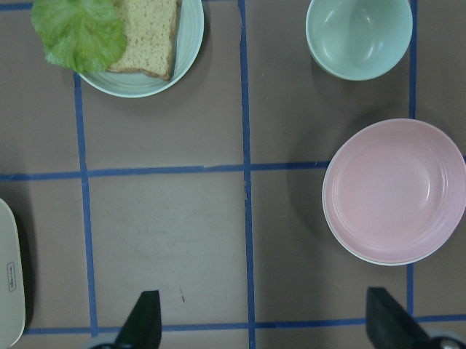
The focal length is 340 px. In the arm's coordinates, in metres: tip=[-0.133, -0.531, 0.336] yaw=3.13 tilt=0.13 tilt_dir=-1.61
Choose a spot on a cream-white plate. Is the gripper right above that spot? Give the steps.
Cream-white plate: at (129, 85)
Spot straight below the gripper: (245, 218)
Offset right in the image ≈ -0.160 m
Offset up in the image ≈ 0.198 m
Image right, in the arm's axes = (cos(yaw), sin(yaw)) = (cos(3.13), sin(3.13)) = (-1.000, 0.012)
Image up, in the arm's axes = (-sin(yaw), cos(yaw)) = (-0.012, -1.000)
Move = offset right × image right + offset up × image up = -0.160 × (-1.000, 0.012) + 0.198 × (-0.012, -1.000) = (0.158, -0.200) m
Goal = tip + move = (-0.133, -0.531) + (0.158, -0.200) = (0.025, -0.731) m
Distance to move = √(0.158² + (-0.200)²) = 0.255 m
Lined up (within 0.02 m)? 0.255 ≥ 0.02, so no
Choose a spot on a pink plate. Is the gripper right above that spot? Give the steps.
Pink plate: at (394, 192)
Spot straight below the gripper: (245, 218)
Offset right in the image ≈ 0.220 m
Offset up in the image ≈ 0.036 m
Image right, in the arm's axes = (cos(yaw), sin(yaw)) = (cos(3.13), sin(3.13)) = (-1.000, 0.012)
Image up, in the arm's axes = (-sin(yaw), cos(yaw)) = (-0.012, -1.000)
Move = offset right × image right + offset up × image up = 0.220 × (-1.000, 0.012) + 0.036 × (-0.012, -1.000) = (-0.220, -0.033) m
Goal = tip + move = (-0.133, -0.531) + (-0.220, -0.033) = (-0.353, -0.564) m
Distance to move = √((-0.220)² + (-0.033)²) = 0.222 m
Lined up (within 0.02 m)? 0.222 ≥ 0.02, so no
